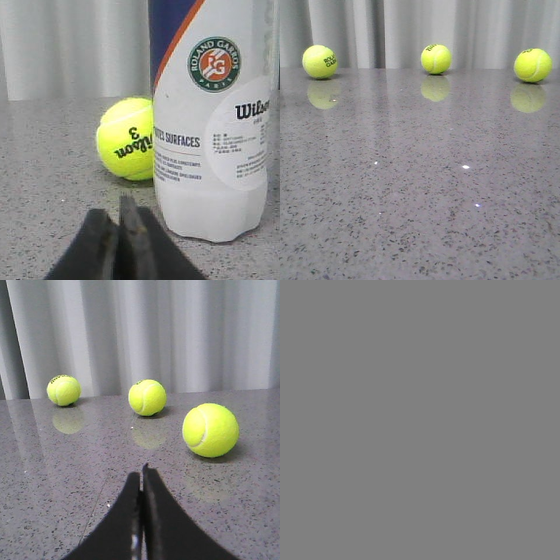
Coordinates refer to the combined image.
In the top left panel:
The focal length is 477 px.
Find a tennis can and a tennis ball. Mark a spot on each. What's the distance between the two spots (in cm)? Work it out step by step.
Tennis can: pixel (215, 74), depth: about 26.4 cm
Tennis ball: pixel (126, 139), depth: about 36.9 cm
Offset across the image: about 6.0 cm
Depth offset = 36.9 - 26.4 = 10.5 cm
Distance = sqrt(offset across the image^2 + depth offset^2) = sqrt(6.0^2 + 10.5^2) = 12.1 cm
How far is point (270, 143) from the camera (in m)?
0.462
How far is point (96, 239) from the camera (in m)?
0.102
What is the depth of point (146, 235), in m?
0.100
